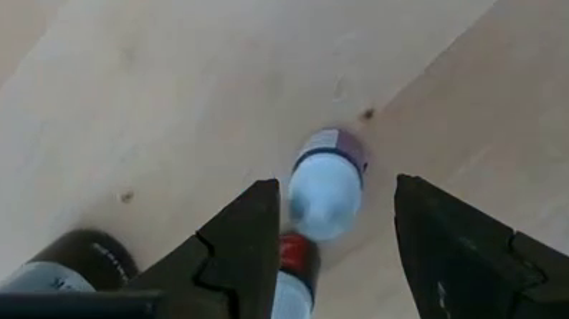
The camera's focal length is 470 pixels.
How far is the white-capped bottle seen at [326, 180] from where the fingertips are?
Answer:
4 mm from the fingertips.
